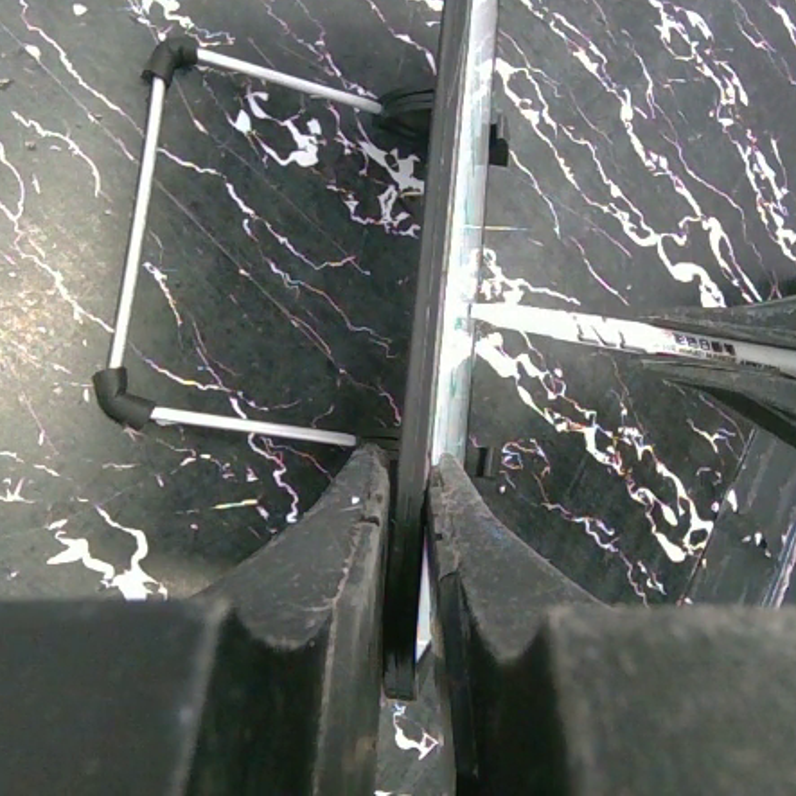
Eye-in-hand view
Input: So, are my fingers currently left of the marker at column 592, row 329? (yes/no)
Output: Yes.
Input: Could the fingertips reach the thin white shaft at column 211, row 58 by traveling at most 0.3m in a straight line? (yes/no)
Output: Yes.
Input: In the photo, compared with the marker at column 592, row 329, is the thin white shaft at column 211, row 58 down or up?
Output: up
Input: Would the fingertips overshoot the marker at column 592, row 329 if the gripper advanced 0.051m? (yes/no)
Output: No.
